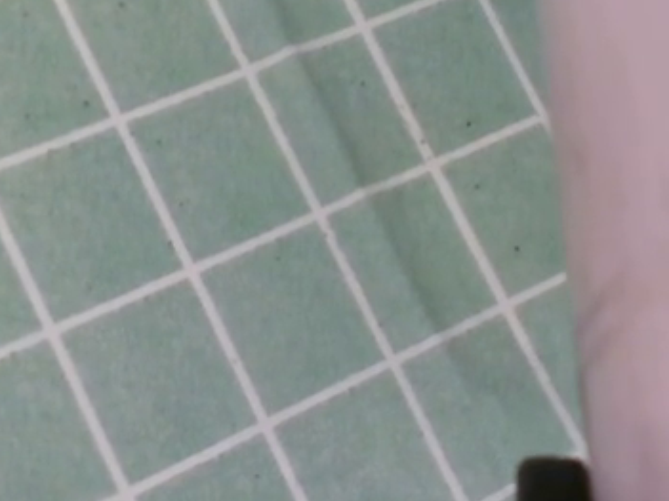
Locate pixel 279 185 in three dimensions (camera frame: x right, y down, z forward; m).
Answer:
(-0.016, -0.019, 0.330)

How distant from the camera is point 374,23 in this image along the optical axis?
344 mm

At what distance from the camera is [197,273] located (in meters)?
0.321

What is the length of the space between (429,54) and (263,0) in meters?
0.052

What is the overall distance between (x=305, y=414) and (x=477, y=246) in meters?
0.071

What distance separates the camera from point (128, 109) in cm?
32.7

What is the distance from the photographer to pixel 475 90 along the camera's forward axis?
1.142 ft

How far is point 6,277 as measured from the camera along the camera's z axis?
12.33 inches

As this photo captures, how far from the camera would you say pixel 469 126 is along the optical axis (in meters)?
0.345

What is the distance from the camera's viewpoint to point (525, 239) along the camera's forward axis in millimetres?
344

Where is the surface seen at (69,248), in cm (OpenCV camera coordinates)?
(-7.1, -0.1, 31.7)

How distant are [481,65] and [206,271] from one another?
0.106 meters

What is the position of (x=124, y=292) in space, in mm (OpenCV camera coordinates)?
(-56, 11, 317)

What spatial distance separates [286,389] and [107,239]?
6.4 centimetres

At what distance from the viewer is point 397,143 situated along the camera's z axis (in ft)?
1.110

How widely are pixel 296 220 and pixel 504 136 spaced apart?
71 mm

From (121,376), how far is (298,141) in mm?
82

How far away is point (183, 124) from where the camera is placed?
32.9cm
